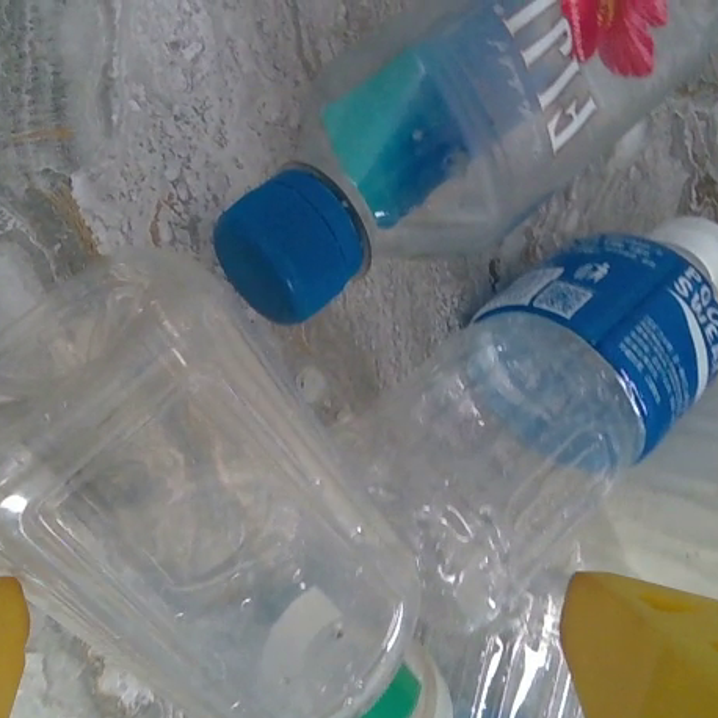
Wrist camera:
Euclidean distance, fingertips → the blue-white cap @ (290, 242)? 2.8 inches away.
fingers to the blue-labelled bottle @ (442, 129) how far Distance is 4.0 inches.
